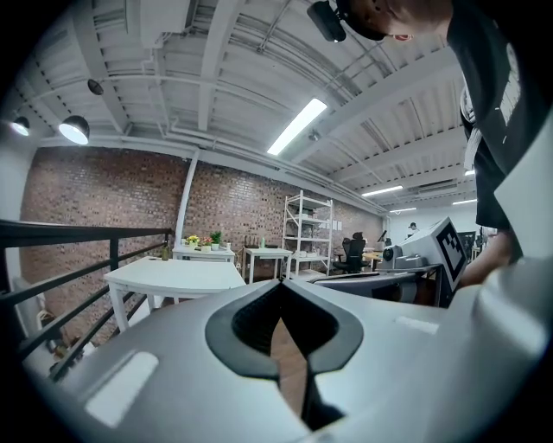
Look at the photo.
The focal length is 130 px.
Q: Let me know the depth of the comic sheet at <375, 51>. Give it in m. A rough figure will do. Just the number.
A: can't see any comic sheet
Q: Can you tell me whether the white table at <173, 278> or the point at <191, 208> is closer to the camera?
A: white table at <173, 278>
